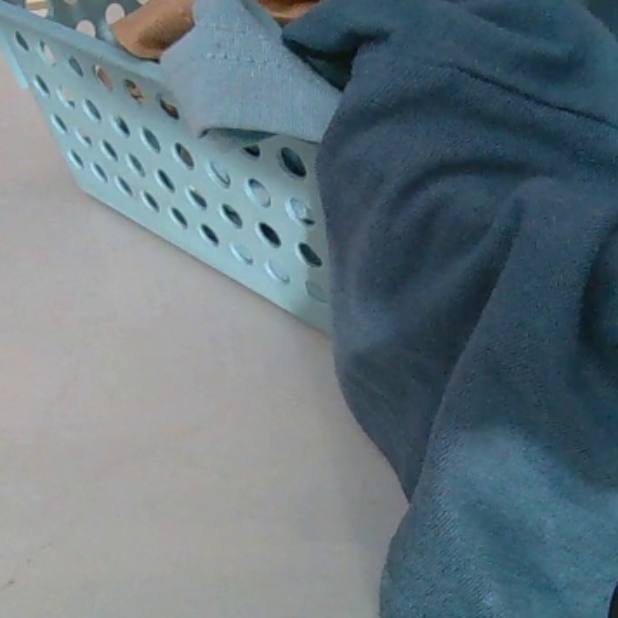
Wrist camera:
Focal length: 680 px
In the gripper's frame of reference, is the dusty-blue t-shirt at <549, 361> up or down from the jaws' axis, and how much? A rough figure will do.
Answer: 2 centimetres up
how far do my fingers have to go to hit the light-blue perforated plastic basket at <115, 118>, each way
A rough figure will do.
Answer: 5 centimetres to the left, 4 centimetres up and 15 centimetres forward
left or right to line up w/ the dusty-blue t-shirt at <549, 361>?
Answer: right
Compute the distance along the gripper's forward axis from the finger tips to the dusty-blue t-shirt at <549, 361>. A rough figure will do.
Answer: 3 centimetres
